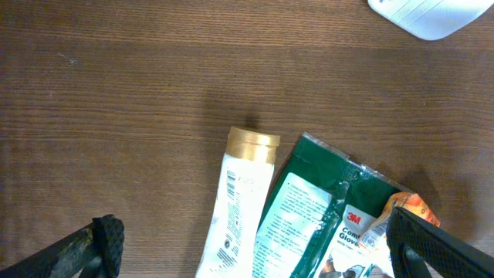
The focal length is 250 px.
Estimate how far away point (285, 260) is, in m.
0.257
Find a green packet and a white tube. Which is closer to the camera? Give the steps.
Green packet: at (328, 199), depth: about 26.1 cm
White tube: at (248, 166), depth: about 21.7 cm
Depths: 21.7 < 26.1
Closer to the camera: white tube
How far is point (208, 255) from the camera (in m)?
0.239
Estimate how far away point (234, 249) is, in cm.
22.4
